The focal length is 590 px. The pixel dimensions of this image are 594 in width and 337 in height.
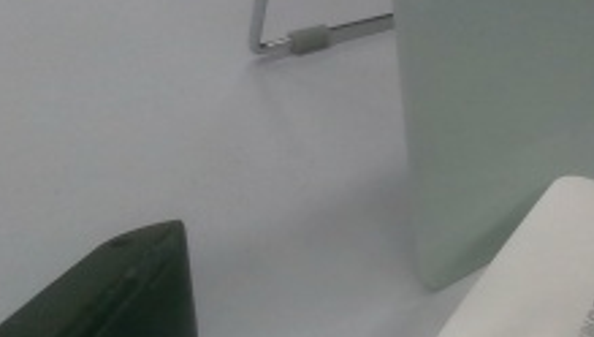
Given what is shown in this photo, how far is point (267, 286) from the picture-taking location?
7.38 inches

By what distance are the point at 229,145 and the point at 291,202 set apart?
0.04 metres

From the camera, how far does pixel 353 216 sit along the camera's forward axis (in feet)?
0.69

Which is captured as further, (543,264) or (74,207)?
(74,207)

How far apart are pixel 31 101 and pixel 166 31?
7.3cm

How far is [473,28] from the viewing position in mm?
160

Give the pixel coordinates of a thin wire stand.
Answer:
(307,39)

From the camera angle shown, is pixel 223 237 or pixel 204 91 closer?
pixel 223 237

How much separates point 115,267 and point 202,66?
20.9 cm

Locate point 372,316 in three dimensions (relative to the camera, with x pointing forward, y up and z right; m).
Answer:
(0.179, -0.046, 0.024)

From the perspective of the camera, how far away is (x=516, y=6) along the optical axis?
0.543 feet

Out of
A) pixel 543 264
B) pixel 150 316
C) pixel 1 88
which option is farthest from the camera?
pixel 1 88

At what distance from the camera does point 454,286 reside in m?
0.19

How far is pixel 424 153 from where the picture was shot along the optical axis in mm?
165

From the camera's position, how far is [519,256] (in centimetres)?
16.5

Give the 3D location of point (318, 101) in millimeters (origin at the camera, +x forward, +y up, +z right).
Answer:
(263, 29, 10)

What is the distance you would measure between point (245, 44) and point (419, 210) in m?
0.15

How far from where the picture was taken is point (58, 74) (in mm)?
270
